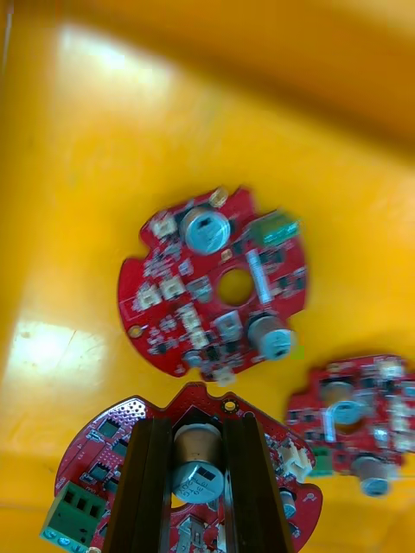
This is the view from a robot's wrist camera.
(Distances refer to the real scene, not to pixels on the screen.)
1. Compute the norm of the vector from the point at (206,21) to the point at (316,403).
189 millimeters
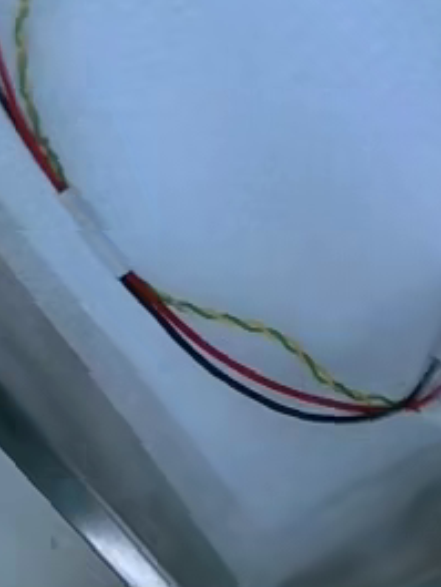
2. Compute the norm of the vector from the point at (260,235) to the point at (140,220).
28 millimeters
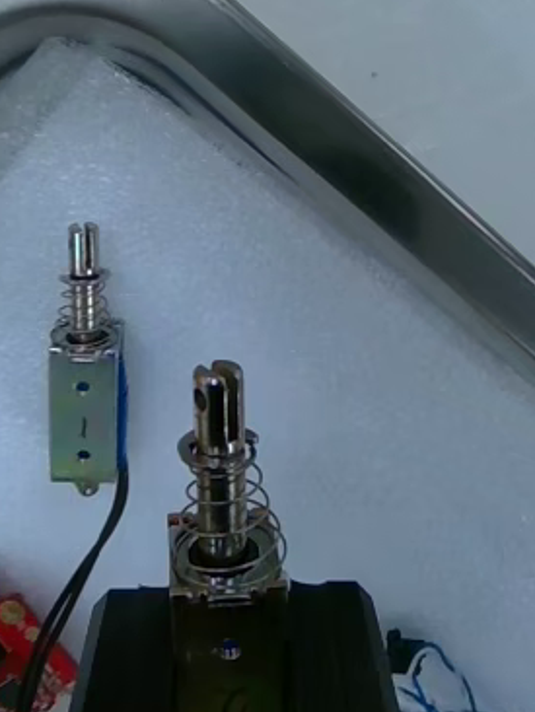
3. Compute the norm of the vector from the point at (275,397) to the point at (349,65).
72 millimeters
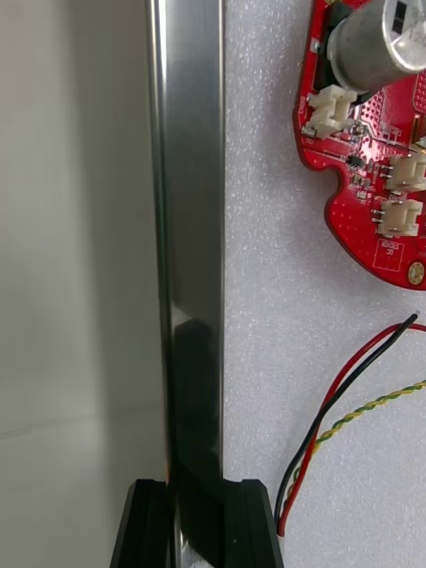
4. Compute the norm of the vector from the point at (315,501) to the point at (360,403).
50 millimeters
